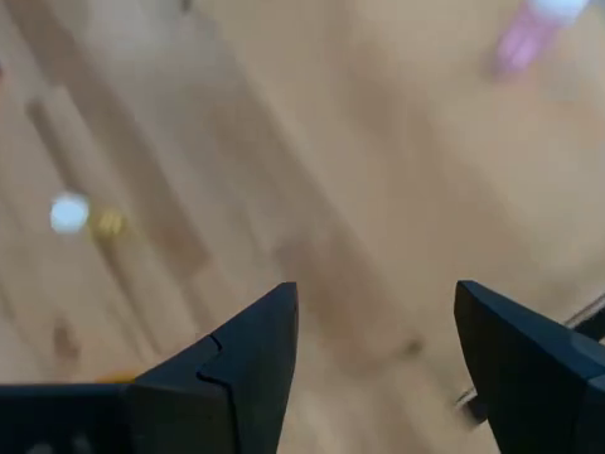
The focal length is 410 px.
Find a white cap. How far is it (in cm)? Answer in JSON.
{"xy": [72, 206], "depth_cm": 31.5}
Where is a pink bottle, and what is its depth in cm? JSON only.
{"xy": [540, 30], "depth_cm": 19.6}
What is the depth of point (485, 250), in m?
0.217
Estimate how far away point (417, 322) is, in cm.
21.4
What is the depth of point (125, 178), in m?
0.380
